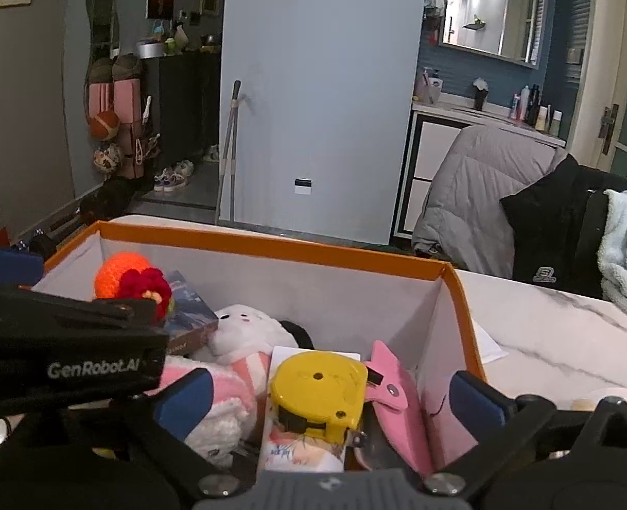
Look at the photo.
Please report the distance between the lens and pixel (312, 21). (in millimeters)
approx. 1564mm
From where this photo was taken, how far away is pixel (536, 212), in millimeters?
approx. 663mm
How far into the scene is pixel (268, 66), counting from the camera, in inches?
approx. 67.1in
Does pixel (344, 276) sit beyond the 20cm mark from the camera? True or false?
true
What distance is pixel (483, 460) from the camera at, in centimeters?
approx. 5.9cm
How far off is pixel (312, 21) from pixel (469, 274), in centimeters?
approx. 157.6cm
